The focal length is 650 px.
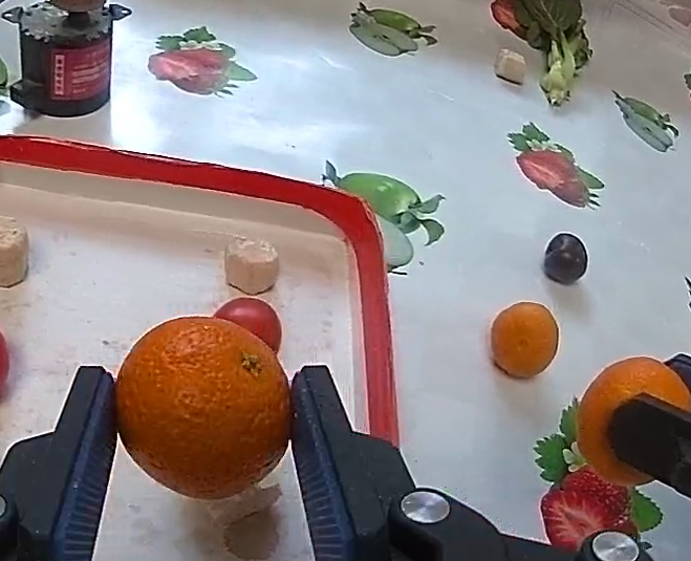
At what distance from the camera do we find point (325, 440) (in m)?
0.102

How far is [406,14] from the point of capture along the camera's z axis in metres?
0.571

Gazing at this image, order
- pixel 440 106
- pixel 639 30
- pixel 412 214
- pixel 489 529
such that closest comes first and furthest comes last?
pixel 489 529, pixel 412 214, pixel 440 106, pixel 639 30

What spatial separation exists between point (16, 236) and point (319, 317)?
14.2 cm

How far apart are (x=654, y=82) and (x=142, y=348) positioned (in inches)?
27.13

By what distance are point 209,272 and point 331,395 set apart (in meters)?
0.199

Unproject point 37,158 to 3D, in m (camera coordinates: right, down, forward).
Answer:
(-0.152, -0.060, 0.291)

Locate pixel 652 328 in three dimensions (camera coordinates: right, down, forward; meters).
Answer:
(0.193, 0.033, 0.371)

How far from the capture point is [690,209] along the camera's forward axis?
0.485 meters

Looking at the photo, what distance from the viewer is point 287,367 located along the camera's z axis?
280mm

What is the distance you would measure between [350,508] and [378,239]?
228 millimetres

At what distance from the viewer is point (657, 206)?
469mm

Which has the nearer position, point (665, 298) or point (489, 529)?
point (489, 529)

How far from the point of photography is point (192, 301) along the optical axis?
28.7 cm

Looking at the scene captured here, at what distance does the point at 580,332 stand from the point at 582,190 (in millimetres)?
140

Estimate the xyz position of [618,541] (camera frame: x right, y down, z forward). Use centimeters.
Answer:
(4.0, 3.6, 8.0)

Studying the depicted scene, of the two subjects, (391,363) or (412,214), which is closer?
(391,363)

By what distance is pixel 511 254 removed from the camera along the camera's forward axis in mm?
376

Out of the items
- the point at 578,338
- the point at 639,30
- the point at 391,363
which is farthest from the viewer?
the point at 639,30

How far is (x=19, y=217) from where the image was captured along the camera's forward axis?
287 millimetres

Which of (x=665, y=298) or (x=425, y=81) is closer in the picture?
(x=665, y=298)

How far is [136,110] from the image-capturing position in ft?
1.221

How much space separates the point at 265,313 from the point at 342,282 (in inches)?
2.67
